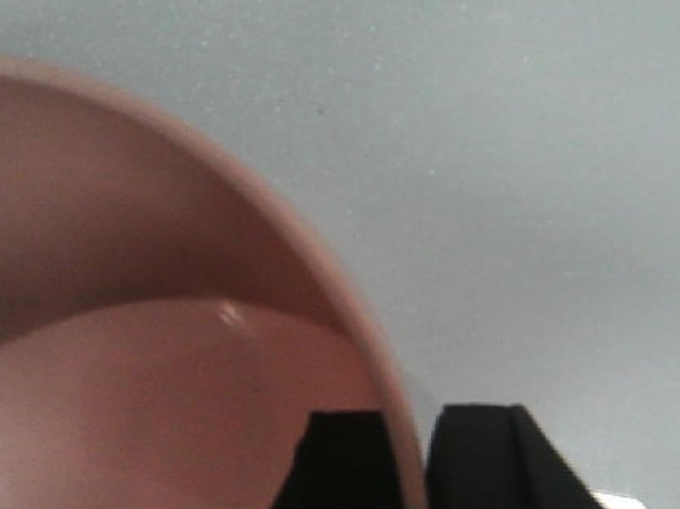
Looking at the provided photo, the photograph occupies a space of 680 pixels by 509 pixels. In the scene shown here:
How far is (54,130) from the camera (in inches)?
5.66

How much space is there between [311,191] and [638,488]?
99mm

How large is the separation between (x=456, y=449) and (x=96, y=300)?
0.313ft

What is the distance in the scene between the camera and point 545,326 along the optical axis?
0.178 metres

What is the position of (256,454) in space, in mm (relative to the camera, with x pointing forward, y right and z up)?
(167, -17, -41)

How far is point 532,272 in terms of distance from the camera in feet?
0.584

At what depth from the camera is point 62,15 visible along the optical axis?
7.42 inches

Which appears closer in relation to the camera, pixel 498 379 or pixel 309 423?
pixel 309 423

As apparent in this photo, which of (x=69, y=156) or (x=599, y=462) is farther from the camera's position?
(x=599, y=462)

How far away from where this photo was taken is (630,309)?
17.6 cm

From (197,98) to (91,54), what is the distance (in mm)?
27

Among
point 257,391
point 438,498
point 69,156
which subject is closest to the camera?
point 438,498

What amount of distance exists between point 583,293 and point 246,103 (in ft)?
0.284

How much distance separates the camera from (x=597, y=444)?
0.579 ft

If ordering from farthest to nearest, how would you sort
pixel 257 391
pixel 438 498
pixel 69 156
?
pixel 257 391, pixel 69 156, pixel 438 498

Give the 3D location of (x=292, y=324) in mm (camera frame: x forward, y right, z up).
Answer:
(166, -10, -14)

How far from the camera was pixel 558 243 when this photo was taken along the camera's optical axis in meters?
0.178

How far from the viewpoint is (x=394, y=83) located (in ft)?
0.586

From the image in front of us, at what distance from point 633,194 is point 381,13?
70 mm

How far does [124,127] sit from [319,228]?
51mm

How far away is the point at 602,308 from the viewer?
177mm

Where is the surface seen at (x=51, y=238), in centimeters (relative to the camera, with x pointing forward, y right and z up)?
(15.9, -5.5, 0.3)

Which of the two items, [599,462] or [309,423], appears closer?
[309,423]
